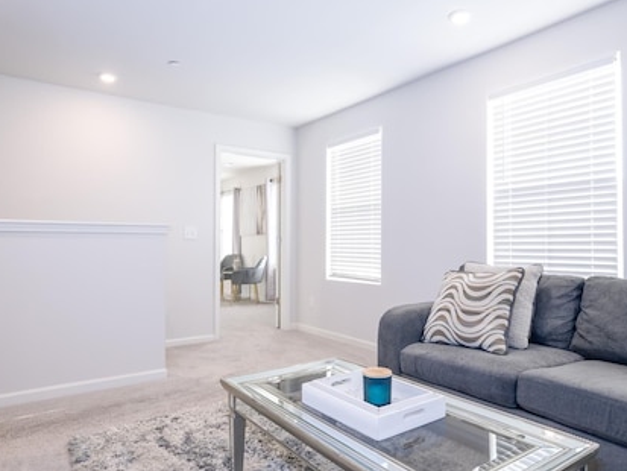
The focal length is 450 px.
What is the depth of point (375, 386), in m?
1.522
